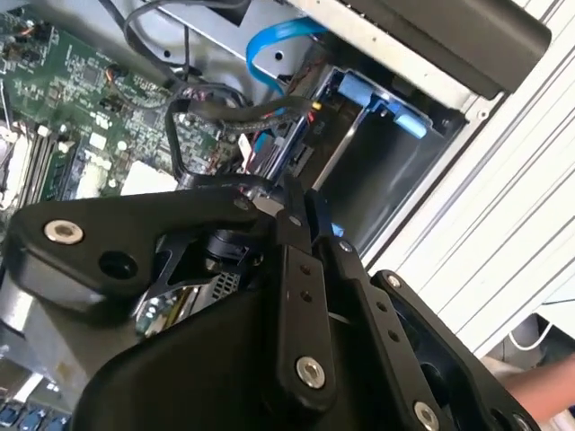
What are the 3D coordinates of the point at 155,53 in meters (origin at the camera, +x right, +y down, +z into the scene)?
(-0.115, -0.144, 0.305)

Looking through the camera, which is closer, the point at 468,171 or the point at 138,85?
the point at 138,85

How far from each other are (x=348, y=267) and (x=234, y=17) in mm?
178

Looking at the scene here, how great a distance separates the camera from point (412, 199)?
7.22 inches

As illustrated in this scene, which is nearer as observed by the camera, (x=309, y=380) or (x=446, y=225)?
(x=309, y=380)

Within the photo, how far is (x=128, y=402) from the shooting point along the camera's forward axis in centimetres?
5.1

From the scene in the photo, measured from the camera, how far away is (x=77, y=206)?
74 millimetres

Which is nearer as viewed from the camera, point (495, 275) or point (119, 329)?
point (119, 329)

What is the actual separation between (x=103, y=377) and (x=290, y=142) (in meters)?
0.161

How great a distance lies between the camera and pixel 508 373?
0.631 metres

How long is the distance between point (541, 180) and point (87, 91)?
43.9 centimetres

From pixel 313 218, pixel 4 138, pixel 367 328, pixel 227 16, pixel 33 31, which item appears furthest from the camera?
pixel 4 138

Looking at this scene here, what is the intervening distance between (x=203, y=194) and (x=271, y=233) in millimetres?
23

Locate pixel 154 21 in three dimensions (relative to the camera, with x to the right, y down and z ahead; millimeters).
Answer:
(-112, -165, 295)

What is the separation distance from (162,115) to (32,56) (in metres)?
0.113

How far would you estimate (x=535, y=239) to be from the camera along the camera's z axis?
0.379m

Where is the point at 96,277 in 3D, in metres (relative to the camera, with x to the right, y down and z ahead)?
(-0.034, 0.010, 0.062)

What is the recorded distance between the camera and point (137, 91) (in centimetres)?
30.7

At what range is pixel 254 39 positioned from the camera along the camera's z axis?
0.528 ft

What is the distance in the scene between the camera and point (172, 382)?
0.057 metres

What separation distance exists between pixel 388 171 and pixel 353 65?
0.082 meters

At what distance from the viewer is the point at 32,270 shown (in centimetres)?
6.0

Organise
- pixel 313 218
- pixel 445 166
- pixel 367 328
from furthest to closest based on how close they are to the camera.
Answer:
1. pixel 445 166
2. pixel 313 218
3. pixel 367 328
